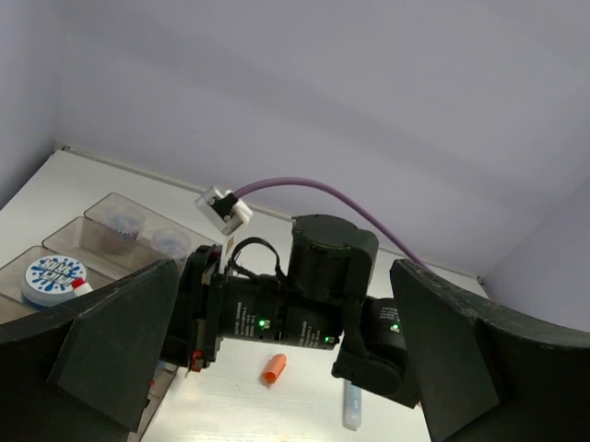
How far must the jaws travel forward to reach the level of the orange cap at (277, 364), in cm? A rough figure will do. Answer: 9 cm along the approach axis.
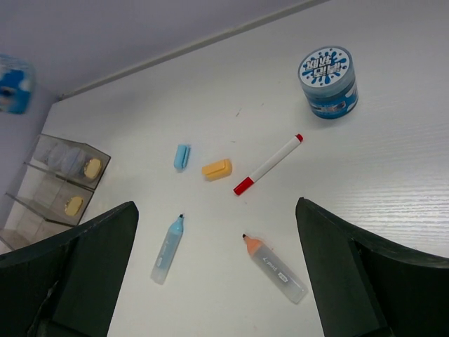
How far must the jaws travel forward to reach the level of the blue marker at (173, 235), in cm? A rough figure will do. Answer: 11 cm along the approach axis.
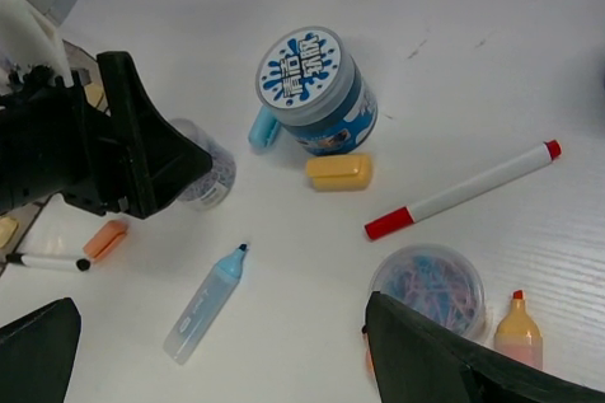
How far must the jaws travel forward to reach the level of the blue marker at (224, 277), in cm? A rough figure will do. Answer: 14 cm along the approach axis.
